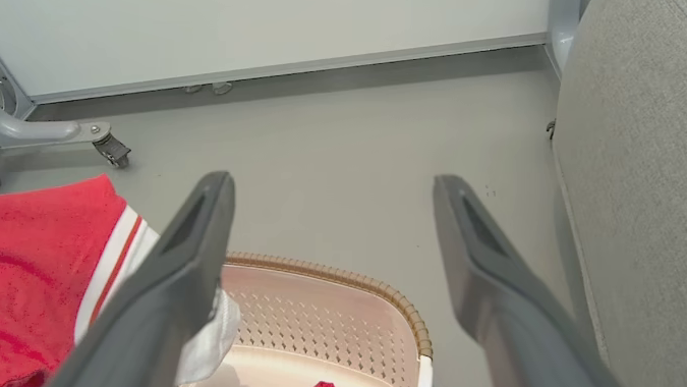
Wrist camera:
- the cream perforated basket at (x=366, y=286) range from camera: 16.7 inches
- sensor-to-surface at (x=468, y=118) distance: 30.0 inches
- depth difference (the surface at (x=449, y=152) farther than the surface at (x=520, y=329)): 25.3 inches
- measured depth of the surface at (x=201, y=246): 3.4 inches
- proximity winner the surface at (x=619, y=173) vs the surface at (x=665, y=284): The surface at (x=665, y=284)
